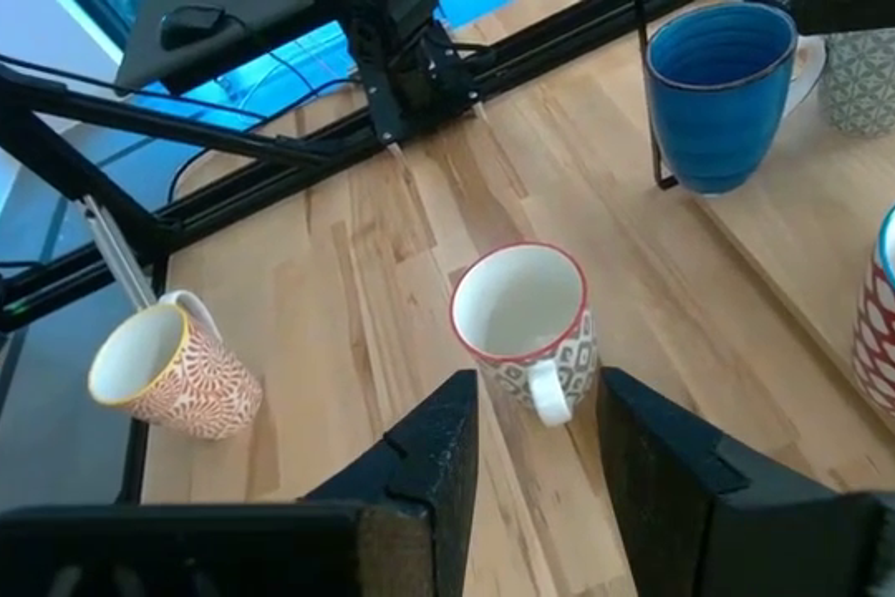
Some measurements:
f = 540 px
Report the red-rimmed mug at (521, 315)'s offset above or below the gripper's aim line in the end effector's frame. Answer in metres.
The gripper's vertical error to the red-rimmed mug at (521, 315), expressed in its own frame, is 0.085 meters down.

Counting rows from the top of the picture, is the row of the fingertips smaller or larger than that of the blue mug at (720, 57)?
The row number is larger for the fingertips.

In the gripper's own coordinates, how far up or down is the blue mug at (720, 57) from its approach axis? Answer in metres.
The gripper's vertical error to the blue mug at (720, 57), expressed in its own frame, is 0.082 meters up.

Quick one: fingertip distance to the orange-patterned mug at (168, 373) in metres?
Something like 0.368 meters.

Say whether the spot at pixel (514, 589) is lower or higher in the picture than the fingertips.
The spot at pixel (514, 589) is lower in the picture.

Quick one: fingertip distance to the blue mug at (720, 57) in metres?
Something like 0.346 meters.

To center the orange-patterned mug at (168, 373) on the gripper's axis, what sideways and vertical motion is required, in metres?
Shift 0.242 meters to the left and 0.130 meters down.

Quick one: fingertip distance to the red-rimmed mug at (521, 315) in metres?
Something like 0.262 meters.

